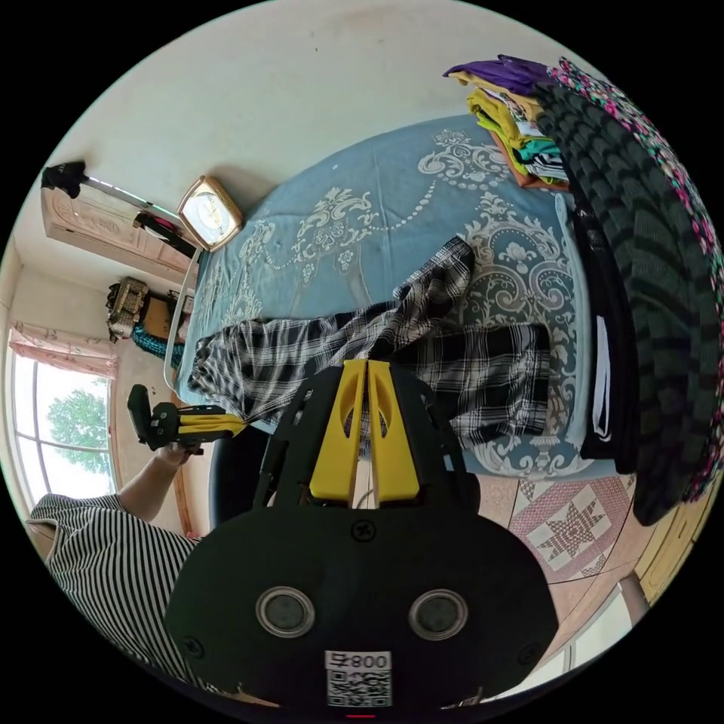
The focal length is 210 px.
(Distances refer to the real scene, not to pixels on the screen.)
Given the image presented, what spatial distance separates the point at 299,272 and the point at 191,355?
0.83m

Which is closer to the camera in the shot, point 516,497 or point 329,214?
point 329,214

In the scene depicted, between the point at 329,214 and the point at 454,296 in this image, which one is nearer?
the point at 454,296

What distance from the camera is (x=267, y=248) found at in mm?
640

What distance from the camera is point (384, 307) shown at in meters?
0.36

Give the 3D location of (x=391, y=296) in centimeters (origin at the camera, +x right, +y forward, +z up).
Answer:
(4.9, 37.3, 13.5)

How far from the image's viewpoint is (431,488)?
0.06 m

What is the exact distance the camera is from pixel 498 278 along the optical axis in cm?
28.2

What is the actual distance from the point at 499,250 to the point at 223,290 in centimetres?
100.0

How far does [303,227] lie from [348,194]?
0.17 meters

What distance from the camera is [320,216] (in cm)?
52.2

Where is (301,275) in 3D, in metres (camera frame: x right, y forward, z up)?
(-0.169, 0.513, 0.248)

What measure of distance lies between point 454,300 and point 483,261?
9.5cm

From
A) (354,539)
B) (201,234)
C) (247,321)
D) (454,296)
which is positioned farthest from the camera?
(201,234)

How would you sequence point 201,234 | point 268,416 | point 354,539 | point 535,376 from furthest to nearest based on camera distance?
point 201,234 > point 268,416 > point 535,376 > point 354,539

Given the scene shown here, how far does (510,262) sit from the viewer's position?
0.27 m

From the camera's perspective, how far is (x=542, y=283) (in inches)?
9.69

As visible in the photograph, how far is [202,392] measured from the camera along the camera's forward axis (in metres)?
0.66

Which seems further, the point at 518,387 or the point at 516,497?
the point at 516,497

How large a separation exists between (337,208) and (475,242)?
0.40m

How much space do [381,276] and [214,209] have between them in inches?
41.66

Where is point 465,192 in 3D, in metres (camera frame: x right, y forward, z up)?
(0.212, 0.322, 0.372)

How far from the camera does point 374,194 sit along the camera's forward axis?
0.44 meters
